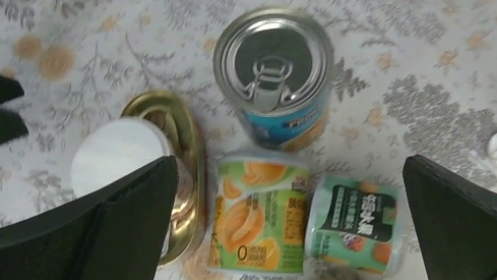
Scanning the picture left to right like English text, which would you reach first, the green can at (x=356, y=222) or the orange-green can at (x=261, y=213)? The orange-green can
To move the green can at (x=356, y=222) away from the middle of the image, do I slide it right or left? Right
